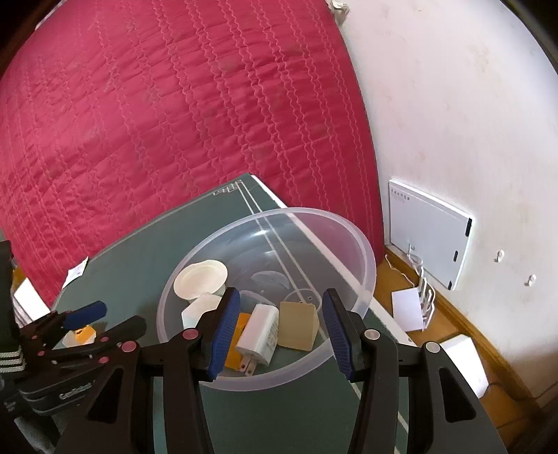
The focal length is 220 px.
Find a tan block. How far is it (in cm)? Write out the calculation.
Pixel: (298, 325)
Edge pixels: (278, 325), (319, 327)
Span in pixels = sqrt((319 - 278)^2 + (327 - 325)^2) = 41 px
True span ≈ 3.2 cm
Depth = focal length * true span / span in pixels = 220 * 3.2 / 41 = 17.2 cm
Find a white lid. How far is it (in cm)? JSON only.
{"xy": [201, 278], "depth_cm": 23.4}
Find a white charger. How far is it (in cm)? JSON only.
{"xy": [257, 331], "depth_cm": 15.0}
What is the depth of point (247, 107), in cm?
56.2
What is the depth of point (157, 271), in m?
0.330
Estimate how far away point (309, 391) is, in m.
0.128
